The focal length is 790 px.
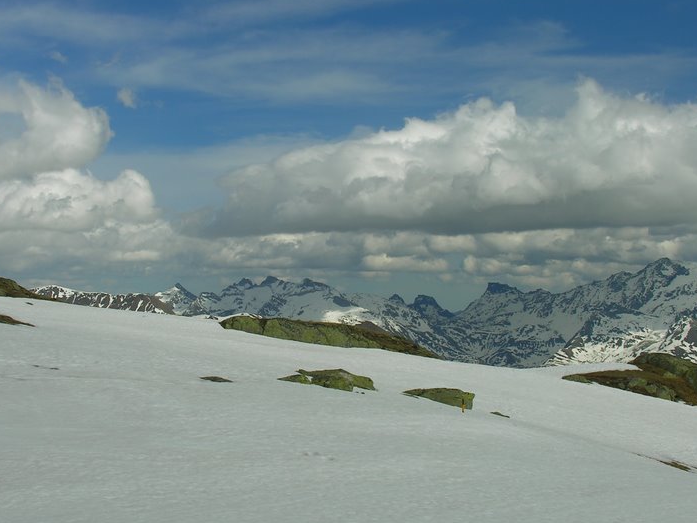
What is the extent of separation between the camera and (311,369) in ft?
160

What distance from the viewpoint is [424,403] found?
39942 mm

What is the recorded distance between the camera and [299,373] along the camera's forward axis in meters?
41.7

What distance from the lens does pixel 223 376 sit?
39931 mm

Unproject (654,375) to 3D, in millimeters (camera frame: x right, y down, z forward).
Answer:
(29940, 11173, 79437)

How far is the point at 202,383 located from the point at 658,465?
19.5 metres

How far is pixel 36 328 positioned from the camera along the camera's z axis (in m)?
49.8

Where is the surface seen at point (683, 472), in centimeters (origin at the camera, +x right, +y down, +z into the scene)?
(1274, 804, 3094)

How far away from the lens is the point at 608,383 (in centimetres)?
7291

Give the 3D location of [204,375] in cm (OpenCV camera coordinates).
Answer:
(-725, 573, 3957)

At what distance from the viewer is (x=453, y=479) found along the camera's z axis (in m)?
21.6

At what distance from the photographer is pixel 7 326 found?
4694 cm

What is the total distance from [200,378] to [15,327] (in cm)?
1595

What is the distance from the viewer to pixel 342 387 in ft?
134
